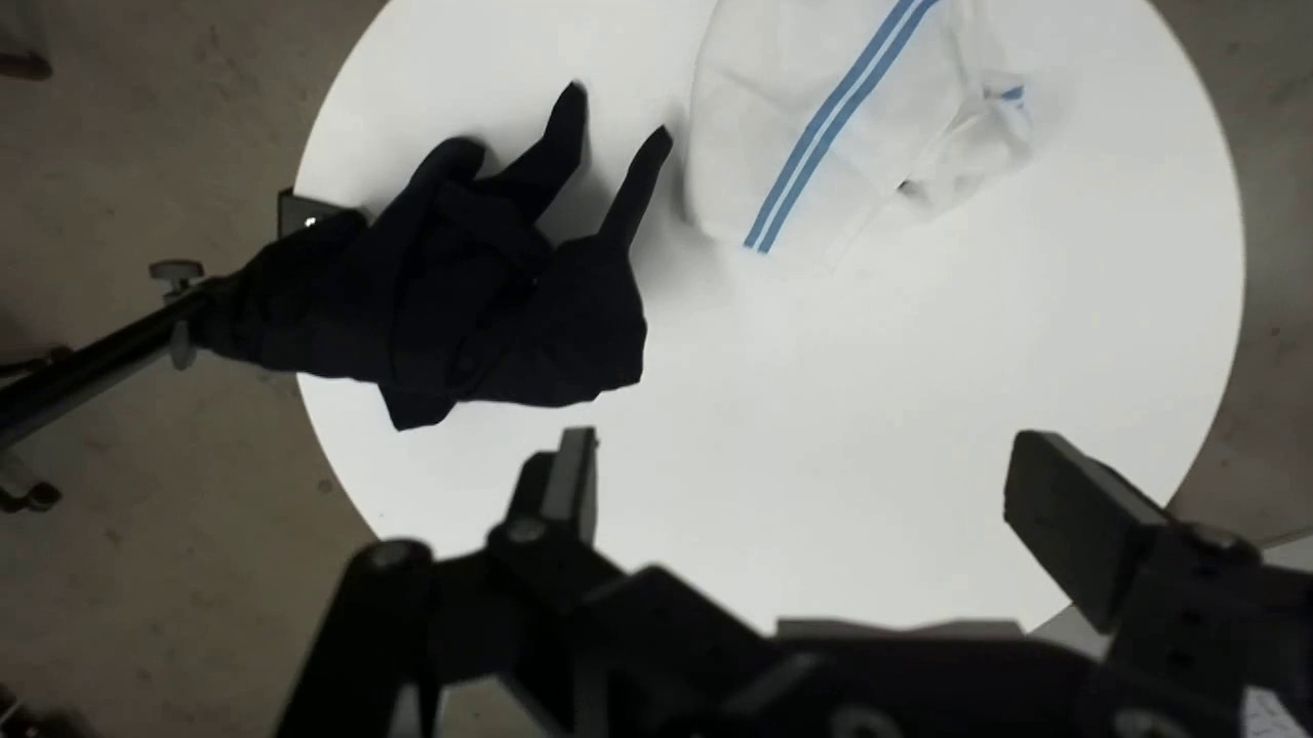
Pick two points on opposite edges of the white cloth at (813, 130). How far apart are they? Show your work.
Real size ≈ 27.0 cm
Opposite edges: (690, 130), (1029, 130)
Apparent size = 1029 − 690 = 339 px
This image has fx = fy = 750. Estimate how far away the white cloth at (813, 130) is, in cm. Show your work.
Distance = focal length × real size / apparent size = 750 × 27.0 / 339 = 59.7 cm
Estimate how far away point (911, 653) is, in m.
0.094
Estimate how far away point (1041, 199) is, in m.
0.651
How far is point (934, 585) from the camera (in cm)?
83.0
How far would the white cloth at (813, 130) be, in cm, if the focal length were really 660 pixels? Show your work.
Distance = focal length × real size / apparent size = 660 × 27.0 / 339 = 52.6 cm
